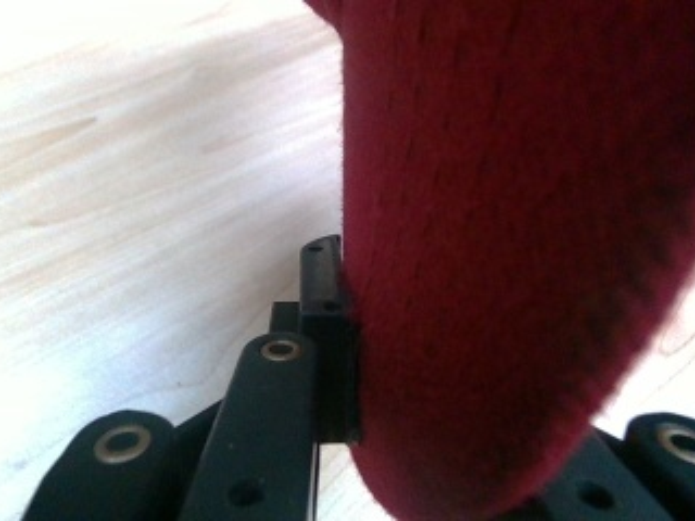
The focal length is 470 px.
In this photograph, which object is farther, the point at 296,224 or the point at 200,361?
the point at 296,224

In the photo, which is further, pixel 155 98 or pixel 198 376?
pixel 155 98

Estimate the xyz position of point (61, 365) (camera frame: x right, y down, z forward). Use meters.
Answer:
(-0.111, 0.041, 0.174)

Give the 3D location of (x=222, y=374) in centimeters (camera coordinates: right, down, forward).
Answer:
(-5.0, 4.5, 18.4)

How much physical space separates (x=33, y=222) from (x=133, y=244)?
48 mm

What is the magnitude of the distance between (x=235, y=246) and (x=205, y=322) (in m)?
0.041

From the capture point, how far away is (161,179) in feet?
0.763

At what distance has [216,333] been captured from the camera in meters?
0.193

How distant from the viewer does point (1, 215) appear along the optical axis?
204 millimetres

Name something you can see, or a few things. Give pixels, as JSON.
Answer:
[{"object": "fuzzy red cloth", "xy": [522, 237]}]

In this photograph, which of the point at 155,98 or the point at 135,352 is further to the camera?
the point at 155,98

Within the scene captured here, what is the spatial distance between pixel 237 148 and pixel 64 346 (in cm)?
13.3

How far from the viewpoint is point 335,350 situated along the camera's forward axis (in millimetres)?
85

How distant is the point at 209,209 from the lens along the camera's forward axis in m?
0.228

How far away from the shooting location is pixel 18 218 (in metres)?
0.205

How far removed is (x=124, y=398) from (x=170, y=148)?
134 mm

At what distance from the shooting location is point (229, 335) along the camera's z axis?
194 mm

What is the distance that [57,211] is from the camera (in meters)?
0.211
